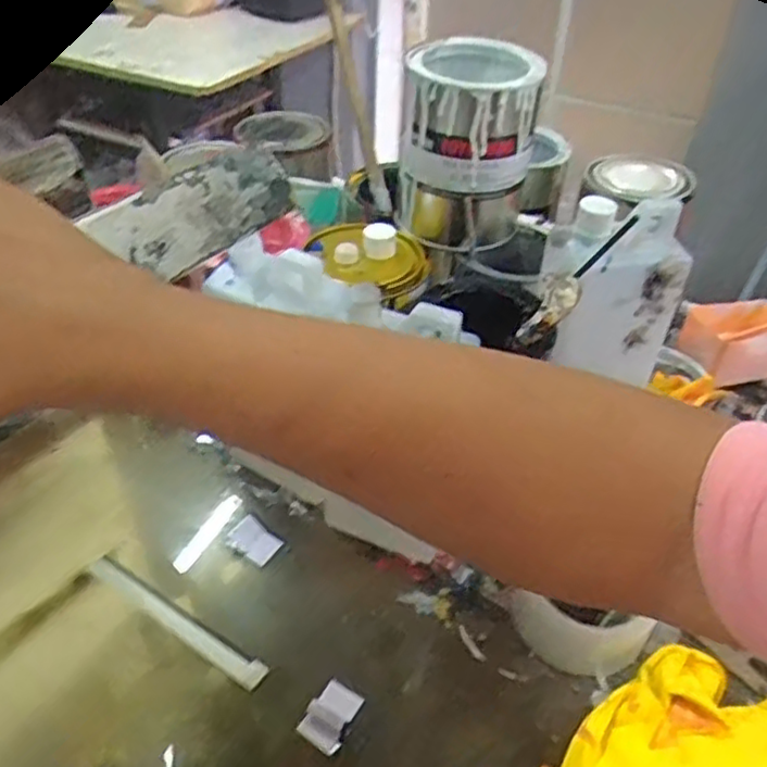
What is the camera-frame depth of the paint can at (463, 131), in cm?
59.5
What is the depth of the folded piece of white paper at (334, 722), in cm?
47.5
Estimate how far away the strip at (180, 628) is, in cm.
52.8
